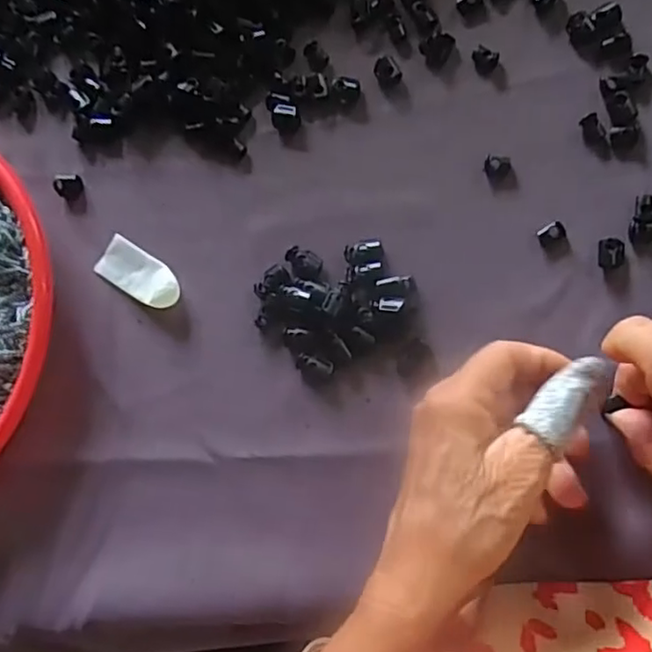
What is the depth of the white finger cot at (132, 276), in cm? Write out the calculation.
Endpoints: (104, 251), (179, 299)
Physical span: about 5.1 cm
Apparent span = sqrt((179 - 104)^2 + (299 - 251)^2) = 89 px
Focal length: about 620 px
Distance = focal length * physical span / apparent span = 620 * 5.1 / 89 = 35.5 cm
